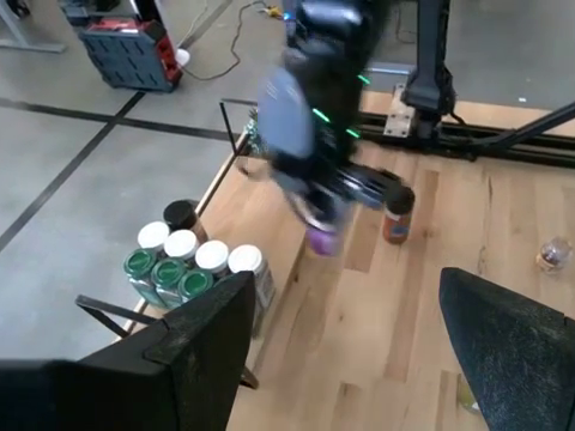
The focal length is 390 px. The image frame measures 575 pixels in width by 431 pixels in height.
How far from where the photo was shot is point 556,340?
0.061m

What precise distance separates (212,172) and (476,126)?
143.1 centimetres

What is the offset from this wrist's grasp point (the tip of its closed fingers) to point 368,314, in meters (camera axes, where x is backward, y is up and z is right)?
(-0.490, -0.134, 0.111)

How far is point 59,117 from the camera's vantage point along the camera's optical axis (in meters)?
2.507

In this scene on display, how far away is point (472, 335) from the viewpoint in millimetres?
85

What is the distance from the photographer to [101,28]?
2.401 m

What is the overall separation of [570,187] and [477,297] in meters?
0.794

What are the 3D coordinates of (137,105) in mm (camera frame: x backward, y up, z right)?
(-2491, 690, -943)

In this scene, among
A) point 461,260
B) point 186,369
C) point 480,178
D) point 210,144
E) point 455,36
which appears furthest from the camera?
point 455,36

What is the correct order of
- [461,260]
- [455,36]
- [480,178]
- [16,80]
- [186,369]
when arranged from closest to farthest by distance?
[186,369] → [461,260] → [480,178] → [455,36] → [16,80]

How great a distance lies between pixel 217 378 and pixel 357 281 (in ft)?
1.899

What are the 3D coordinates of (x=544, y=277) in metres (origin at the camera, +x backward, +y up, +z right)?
(-0.595, -0.099, 0.412)

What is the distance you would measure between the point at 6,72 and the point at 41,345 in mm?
2408

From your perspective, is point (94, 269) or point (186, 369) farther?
point (94, 269)

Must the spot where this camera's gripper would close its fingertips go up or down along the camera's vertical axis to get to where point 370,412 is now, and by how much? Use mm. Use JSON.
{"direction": "down", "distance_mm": 245}

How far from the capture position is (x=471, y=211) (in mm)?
696

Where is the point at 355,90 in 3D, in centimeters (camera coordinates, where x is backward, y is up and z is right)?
(-35.9, 11.7, 6.4)

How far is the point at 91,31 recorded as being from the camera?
94.30 inches

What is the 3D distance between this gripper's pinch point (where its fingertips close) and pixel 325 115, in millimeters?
251

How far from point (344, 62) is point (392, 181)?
0.137 m

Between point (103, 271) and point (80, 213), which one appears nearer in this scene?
point (103, 271)

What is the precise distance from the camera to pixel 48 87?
9.063 feet

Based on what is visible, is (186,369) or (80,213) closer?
(186,369)

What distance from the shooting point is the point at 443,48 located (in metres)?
0.612

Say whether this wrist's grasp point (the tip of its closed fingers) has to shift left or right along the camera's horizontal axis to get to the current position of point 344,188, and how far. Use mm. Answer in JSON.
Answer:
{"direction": "right", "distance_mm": 46}

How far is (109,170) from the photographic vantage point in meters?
2.117

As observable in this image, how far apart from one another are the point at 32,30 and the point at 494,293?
13.914 feet
